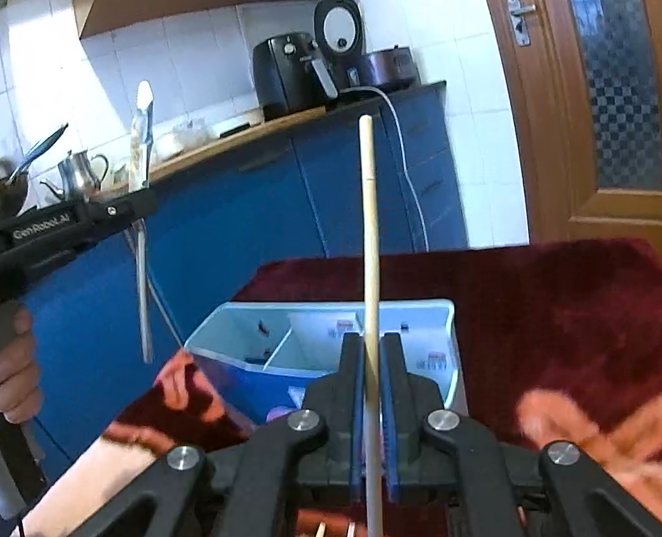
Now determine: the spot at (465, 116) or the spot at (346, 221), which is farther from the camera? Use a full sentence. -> Given the spot at (465, 116) and the spot at (346, 221), the farther one from the lens is the spot at (465, 116).
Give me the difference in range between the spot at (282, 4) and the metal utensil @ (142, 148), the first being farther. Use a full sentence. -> Seen from the camera, the spot at (282, 4) lies further off than the metal utensil @ (142, 148) by about 1.15m.
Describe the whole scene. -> A black gripper in the foreground holds a slender stick upright, with a light blue divided container behind it on a dark red patterned cloth. On the left, a hand holds another black gripping device with a metal utensil in it. Behind them are blue kitchen cabinets with black appliances on the counter, white wall tiles and a brown door with a textured glass panel.
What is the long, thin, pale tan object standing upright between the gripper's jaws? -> It is a thin stick that looks like wood, possibly a chopstick.
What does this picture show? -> A gripper holds a thin upright stick in front of a light blue divided container in a kitchen.
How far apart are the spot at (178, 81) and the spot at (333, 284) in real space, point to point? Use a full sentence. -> The real-world distance between the spot at (178, 81) and the spot at (333, 284) is approximately 1.09m.
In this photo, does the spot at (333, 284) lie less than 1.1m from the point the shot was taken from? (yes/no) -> yes
